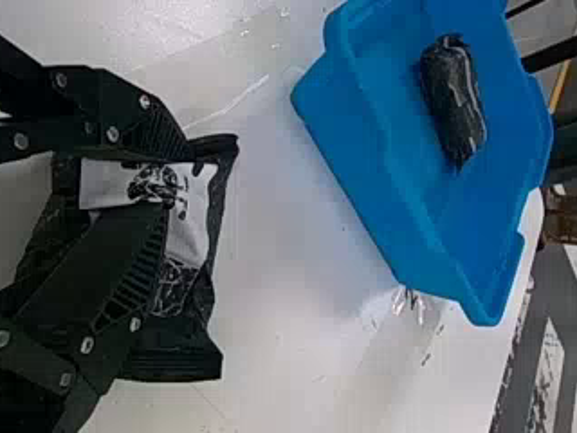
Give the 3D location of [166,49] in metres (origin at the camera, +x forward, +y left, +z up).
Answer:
(0.217, 0.066, 0.091)

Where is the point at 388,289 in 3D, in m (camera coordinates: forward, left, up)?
(0.315, -0.082, -0.060)

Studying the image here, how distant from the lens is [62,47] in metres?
0.18

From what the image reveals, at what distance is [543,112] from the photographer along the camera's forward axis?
0.44 metres

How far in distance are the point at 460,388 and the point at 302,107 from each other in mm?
307

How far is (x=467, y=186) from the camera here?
0.40 metres

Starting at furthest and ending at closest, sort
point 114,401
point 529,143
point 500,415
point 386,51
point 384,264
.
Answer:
point 500,415, point 529,143, point 386,51, point 384,264, point 114,401

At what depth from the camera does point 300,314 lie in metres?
0.25

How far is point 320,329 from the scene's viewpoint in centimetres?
26.2

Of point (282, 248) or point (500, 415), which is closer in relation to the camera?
point (282, 248)

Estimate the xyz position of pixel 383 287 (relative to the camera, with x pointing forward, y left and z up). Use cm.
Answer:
(31.1, -7.7, -5.8)

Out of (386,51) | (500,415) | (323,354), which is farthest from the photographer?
(500,415)

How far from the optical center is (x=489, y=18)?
0.41 metres

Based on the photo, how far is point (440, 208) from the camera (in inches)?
14.87

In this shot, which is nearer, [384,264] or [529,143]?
[384,264]

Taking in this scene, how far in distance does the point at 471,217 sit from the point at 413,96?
0.436 ft

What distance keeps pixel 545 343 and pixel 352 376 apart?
299.7cm

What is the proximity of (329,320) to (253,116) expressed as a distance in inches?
5.69

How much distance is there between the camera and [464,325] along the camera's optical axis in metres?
0.39

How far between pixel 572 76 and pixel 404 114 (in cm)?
515.4

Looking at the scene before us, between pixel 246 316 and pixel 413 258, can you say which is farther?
pixel 413 258

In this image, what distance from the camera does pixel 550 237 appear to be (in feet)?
5.42

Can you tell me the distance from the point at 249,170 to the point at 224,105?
0.04 meters
